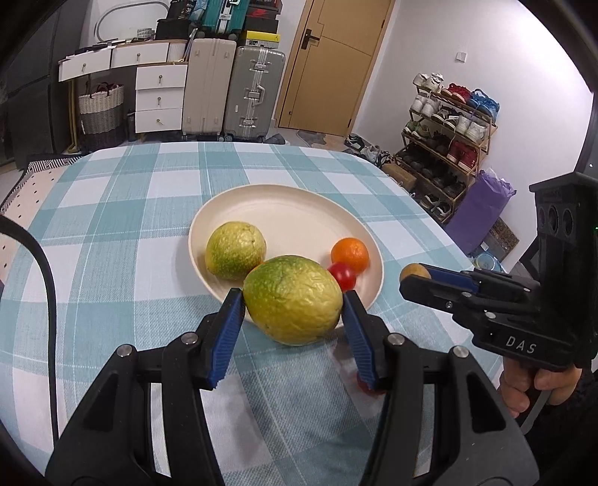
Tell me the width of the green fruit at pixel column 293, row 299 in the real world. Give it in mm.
44
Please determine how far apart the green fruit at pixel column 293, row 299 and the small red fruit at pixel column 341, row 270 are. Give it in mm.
110
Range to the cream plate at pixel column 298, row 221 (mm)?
280
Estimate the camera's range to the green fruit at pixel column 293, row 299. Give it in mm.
98
